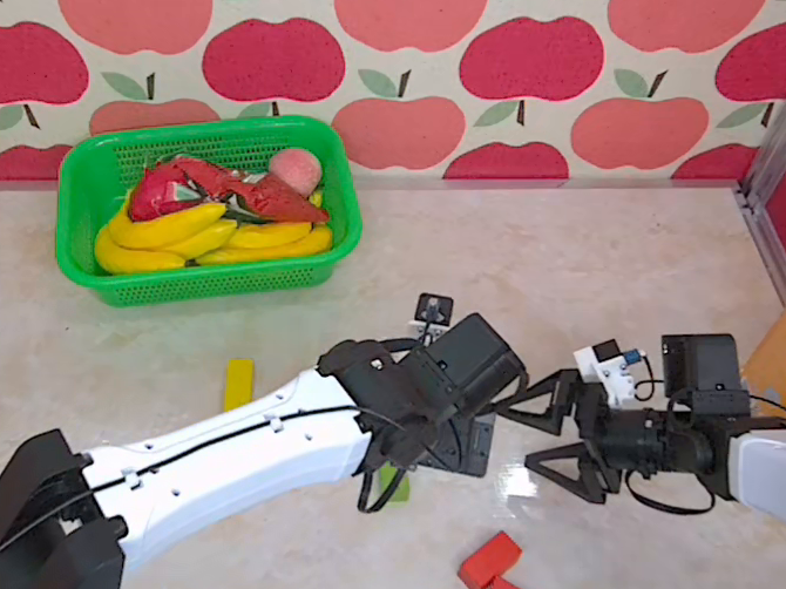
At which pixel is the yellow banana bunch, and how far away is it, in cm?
(182, 238), 106.4 cm
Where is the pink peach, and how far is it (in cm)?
(300, 167), 115.6 cm
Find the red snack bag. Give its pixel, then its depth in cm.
(187, 184), 110.0 cm
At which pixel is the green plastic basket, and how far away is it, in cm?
(101, 164), 115.3 cm
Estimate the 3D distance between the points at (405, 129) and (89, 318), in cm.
50.2
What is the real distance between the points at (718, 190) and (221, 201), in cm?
72.7
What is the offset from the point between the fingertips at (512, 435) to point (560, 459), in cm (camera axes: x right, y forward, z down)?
5.4, 1.3, 2.7
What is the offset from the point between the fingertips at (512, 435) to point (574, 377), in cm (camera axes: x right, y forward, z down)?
4.3, -6.6, -6.9
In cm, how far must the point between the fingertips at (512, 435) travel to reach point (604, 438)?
10.5
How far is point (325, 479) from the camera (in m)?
0.559
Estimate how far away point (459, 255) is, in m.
1.159
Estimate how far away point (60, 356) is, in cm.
105.6
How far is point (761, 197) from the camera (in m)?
1.258
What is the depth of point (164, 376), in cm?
103.8
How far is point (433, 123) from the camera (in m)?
1.196
